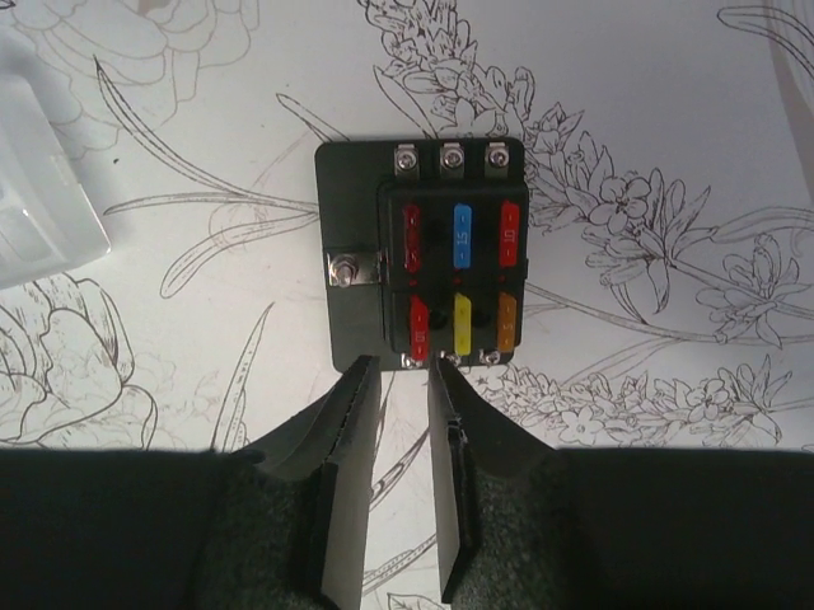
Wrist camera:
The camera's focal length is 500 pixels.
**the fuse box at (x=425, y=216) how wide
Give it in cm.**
7.0 cm

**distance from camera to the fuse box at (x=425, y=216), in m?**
0.157 m

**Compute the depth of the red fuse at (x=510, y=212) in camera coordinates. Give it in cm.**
15.8 cm

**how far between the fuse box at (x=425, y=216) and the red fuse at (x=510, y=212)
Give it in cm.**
2.7 cm

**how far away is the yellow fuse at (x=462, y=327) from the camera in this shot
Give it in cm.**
16.8 cm

